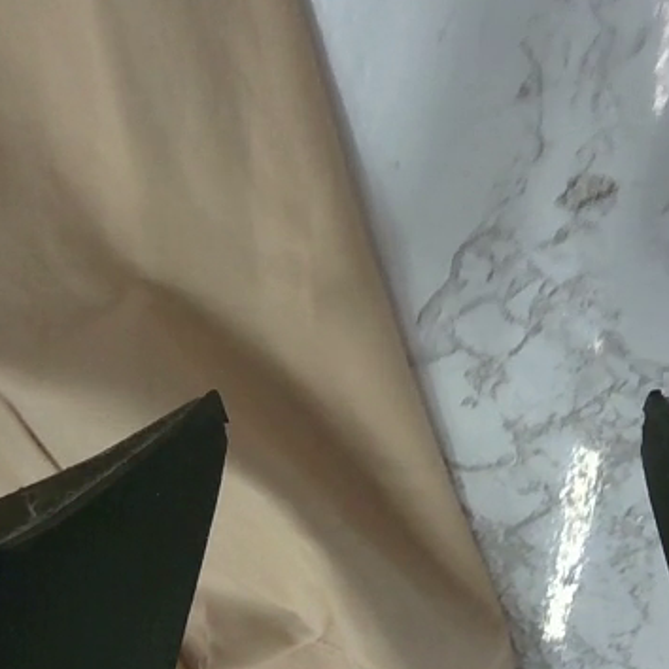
Do you know how far the fingertips are from the tan cloth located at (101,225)?
[A] 19 cm
[B] 35 cm
[C] 10 cm
Answer: C
